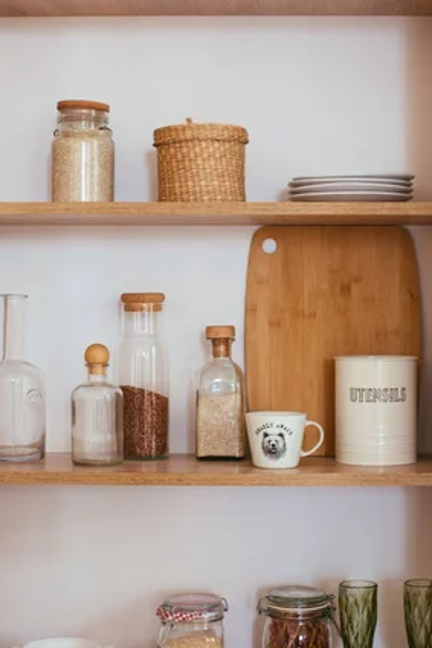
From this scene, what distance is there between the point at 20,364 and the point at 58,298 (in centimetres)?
19

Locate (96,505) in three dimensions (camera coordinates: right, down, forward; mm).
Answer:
(-240, 364, 2459)

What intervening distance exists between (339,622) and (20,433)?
27.8 inches

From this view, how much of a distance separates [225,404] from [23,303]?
449 millimetres

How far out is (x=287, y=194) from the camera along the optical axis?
96.0 inches

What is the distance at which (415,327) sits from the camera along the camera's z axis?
242cm

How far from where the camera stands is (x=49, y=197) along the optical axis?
2.46 metres

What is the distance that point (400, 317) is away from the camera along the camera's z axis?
242cm

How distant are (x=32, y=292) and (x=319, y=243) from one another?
0.59m

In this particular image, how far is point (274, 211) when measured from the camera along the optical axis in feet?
7.03

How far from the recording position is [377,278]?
2.42m

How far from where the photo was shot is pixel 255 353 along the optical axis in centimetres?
242

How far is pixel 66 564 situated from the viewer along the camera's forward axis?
246 centimetres

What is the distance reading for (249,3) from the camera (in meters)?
2.35

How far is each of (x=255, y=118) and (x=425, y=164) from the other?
1.16ft

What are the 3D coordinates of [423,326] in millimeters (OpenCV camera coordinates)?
(416, 5, 2432)

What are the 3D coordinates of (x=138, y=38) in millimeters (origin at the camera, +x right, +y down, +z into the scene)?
(-158, -577, 2451)

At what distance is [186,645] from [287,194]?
35.2 inches
